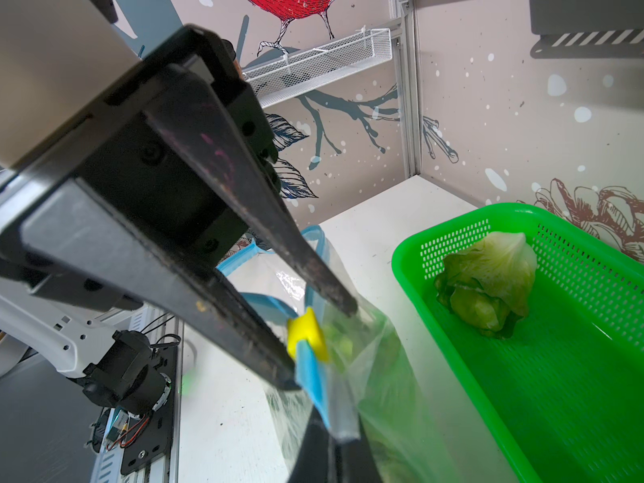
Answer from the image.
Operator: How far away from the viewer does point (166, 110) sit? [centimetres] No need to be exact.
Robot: 8 cm
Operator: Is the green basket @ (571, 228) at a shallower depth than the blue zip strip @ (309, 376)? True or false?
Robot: False
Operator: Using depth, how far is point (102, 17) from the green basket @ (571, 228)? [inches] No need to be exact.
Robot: 21 in
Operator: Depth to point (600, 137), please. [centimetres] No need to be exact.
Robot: 41 cm
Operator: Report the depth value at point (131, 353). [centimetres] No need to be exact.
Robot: 42 cm
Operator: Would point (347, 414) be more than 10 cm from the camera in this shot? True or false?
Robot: False
